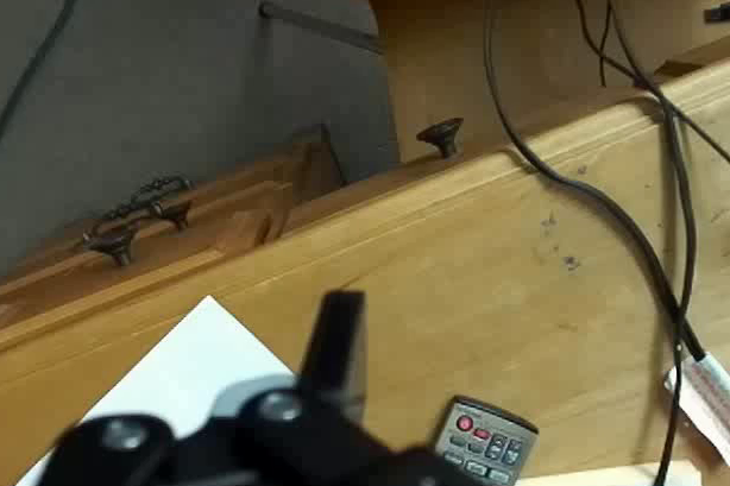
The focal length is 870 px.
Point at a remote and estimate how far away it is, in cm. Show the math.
Pixel: (486, 437)
Edges: (443, 421), (525, 462)
Apparent size = sqrt((525 - 443)^2 + (462 - 421)^2) = 92 px
Actual size ≈ 5.1 cm
Distance from the camera = focal length * actual size / apparent size = 870 * 5.1 / 92 = 48.2 cm
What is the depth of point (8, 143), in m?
1.143
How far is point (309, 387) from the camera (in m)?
0.123
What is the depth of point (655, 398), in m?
0.487
